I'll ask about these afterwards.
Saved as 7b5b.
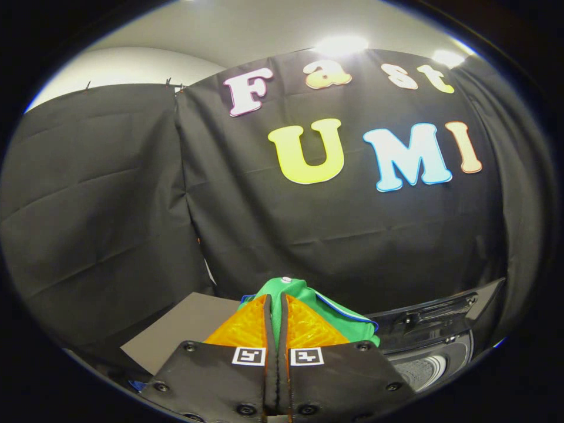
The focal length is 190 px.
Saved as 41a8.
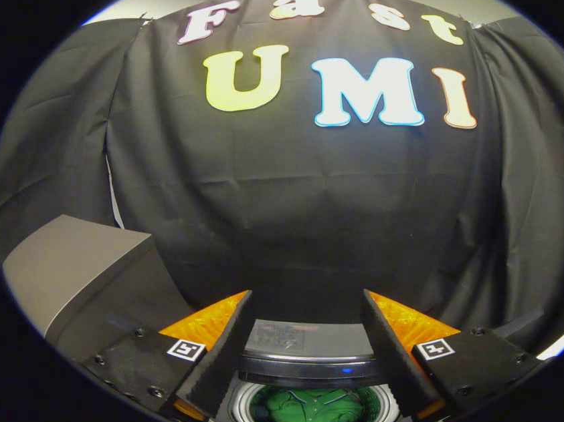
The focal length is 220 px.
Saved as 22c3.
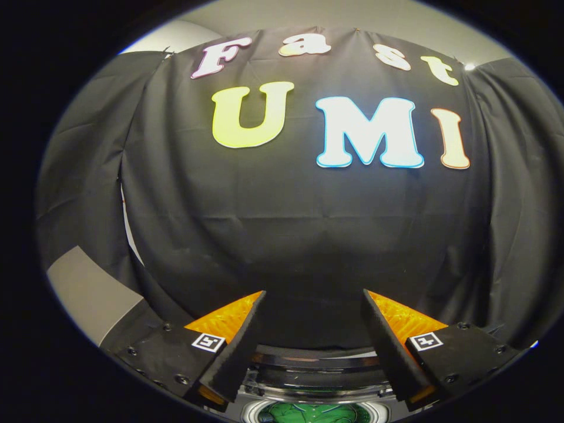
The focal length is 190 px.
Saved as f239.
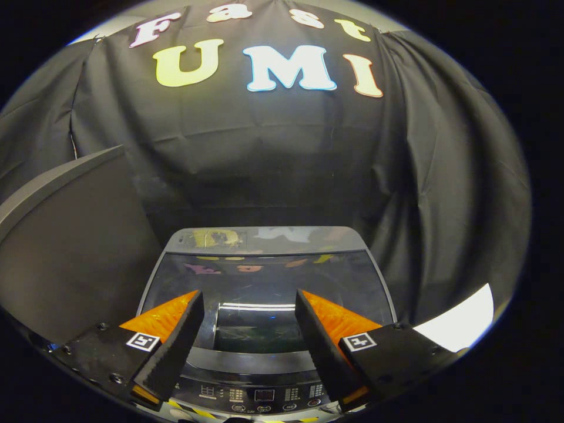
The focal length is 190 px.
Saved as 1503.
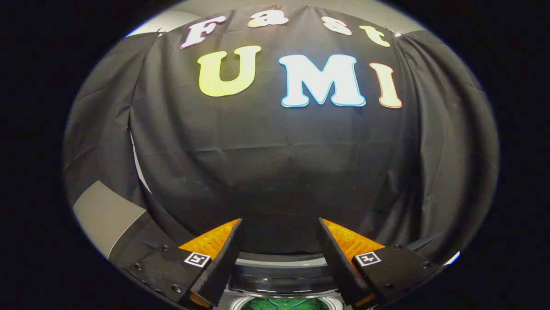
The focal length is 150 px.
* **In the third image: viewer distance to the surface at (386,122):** 0.529 m
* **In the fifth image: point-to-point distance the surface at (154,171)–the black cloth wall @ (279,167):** 0.744 m
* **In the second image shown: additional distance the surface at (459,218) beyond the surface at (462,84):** 0.218 m
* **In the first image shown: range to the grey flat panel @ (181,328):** 0.287 m
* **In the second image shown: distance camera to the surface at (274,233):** 0.797 m
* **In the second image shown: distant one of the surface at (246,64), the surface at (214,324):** the surface at (246,64)
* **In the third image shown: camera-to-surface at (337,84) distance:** 0.559 m
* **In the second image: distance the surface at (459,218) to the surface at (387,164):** 0.449 m
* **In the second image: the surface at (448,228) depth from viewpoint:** 0.697 m
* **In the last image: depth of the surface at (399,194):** 0.666 m
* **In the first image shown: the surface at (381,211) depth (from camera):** 0.757 m
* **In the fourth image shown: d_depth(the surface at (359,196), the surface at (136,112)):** 0.401 m
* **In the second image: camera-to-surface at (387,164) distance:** 0.649 m
